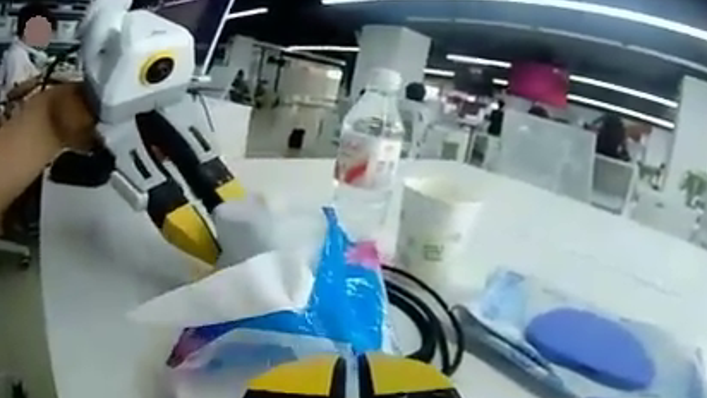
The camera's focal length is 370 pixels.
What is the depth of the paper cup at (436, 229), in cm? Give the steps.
Physical size ≈ 5.8 cm
Edge pixels: (402, 215), (465, 242)
Size in the image = √((465 - 402)² + (242 - 215)²) = 69 px
Distance from the camera = focal length × physical size / size in the image = 370 × 5.8 / 69 = 31.1 cm
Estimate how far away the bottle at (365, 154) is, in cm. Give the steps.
Physical size ≈ 5.8 cm
Edge pixels: (339, 150), (398, 159)
Size in the image = √((398 - 339)² + (159 - 150)²) = 60 px
Distance from the camera = focal length × physical size / size in the image = 370 × 5.8 / 60 = 35.8 cm
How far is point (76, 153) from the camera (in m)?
0.39
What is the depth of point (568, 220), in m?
0.68
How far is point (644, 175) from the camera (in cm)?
358.2
